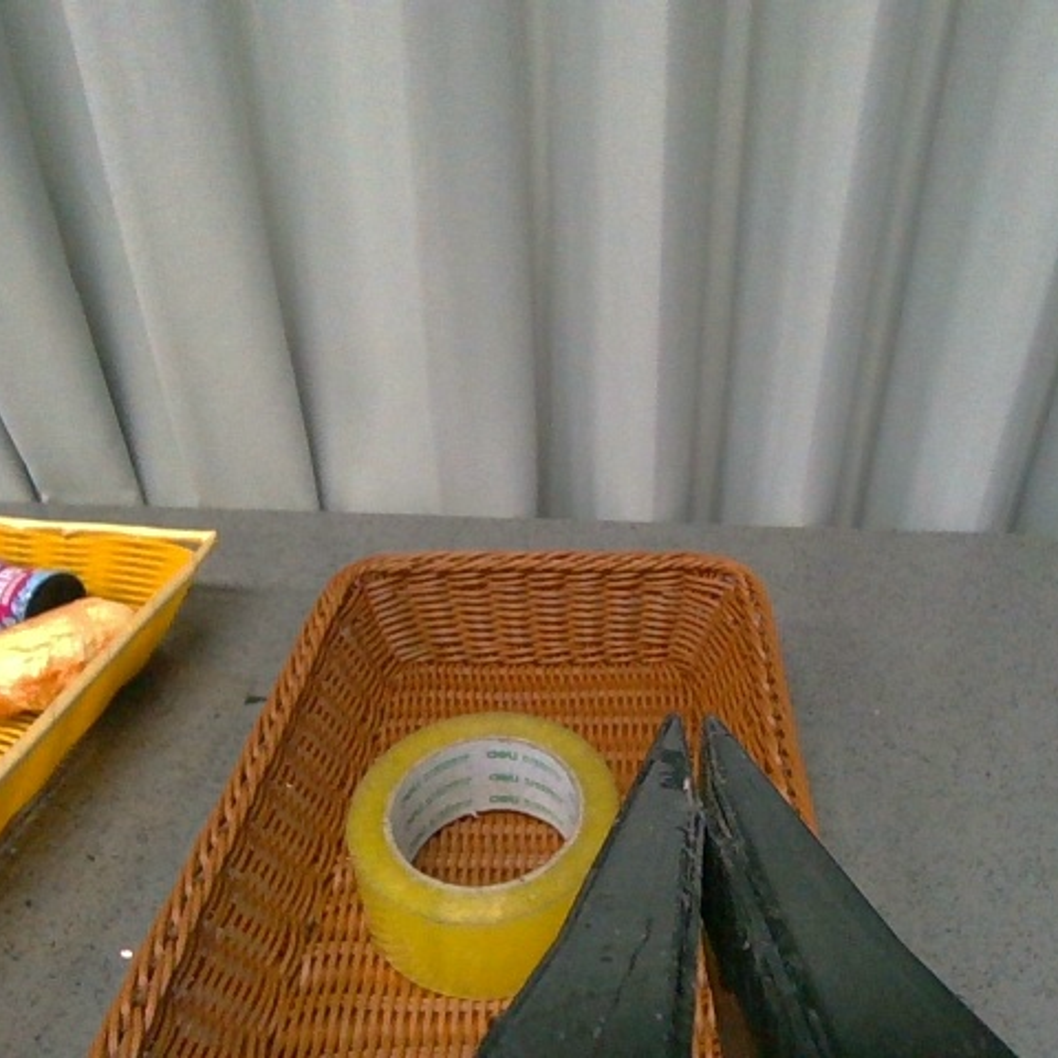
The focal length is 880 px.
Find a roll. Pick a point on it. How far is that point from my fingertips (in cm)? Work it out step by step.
Where the fingertips would meet: pixel (665, 736), depth ≈ 10.0 cm
Roll: pixel (470, 942), depth ≈ 31.5 cm
Ahead = object depth - fingertip depth = 31.5 - 10.0 = 21.5 cm
Right of the fingertips ≈ -5.3 cm
Down from the fingertips ≈ 12.3 cm
Distance = sqrt(ahead^2 + right^2 + down^2) = sqrt(21.5^2 + (-5.3)^2 + 12.3^2) = 25.3 cm
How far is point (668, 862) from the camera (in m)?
0.07
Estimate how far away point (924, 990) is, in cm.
6.2
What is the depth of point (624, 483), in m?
0.67
